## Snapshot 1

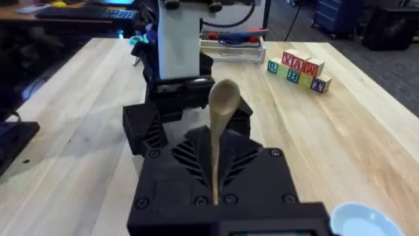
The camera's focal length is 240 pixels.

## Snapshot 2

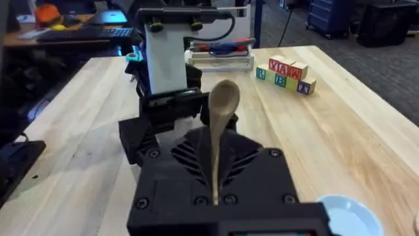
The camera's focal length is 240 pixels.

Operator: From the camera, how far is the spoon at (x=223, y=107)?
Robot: 0.202 metres
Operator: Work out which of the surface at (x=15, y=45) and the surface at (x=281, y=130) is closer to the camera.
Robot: the surface at (x=281, y=130)
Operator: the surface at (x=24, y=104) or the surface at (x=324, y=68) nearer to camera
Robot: the surface at (x=324, y=68)
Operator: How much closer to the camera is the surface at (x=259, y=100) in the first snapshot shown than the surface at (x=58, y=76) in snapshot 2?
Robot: 1.900 metres
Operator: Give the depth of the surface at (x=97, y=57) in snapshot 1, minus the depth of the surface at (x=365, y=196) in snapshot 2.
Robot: 0.311 metres
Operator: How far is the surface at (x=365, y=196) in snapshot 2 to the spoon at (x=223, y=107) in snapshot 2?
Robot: 0.269 metres
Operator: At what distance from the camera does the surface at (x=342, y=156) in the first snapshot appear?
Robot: 0.375 metres
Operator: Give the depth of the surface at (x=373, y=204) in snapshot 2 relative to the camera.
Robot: 0.321 metres
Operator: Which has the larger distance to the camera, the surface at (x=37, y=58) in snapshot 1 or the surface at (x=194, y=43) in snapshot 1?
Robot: the surface at (x=37, y=58) in snapshot 1
